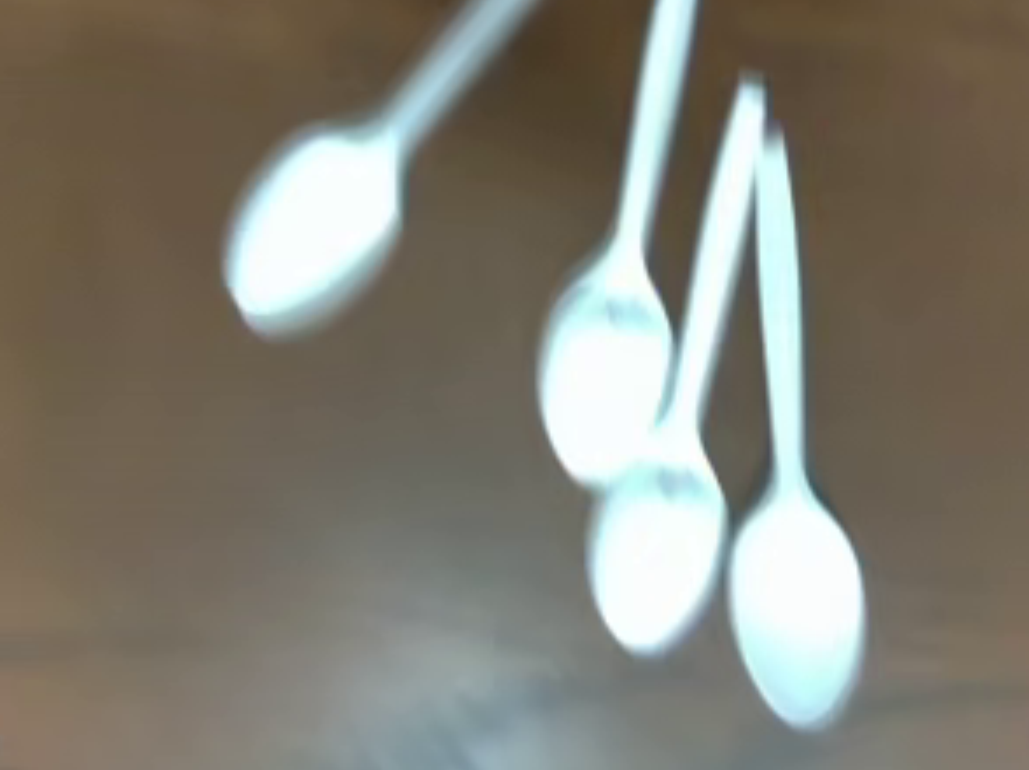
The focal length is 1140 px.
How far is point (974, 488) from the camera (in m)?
0.337
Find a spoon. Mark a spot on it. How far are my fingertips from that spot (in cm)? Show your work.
Where the fingertips would meet: at (489, 706), depth ≈ 9.5 cm
Spoon: at (659, 512), depth ≈ 33.6 cm
Forward = object depth − fingertip depth = 33.6 − 9.5 = 24.1 cm
Right of the fingertips ≈ 4.8 cm
Down from the fingertips ≈ 2.8 cm
Straight-line distance = √(forward² + right² + down²) = √(24.1² + 4.8² + 2.8²) = 24.7 cm
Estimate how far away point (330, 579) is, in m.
0.345
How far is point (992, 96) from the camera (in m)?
0.341
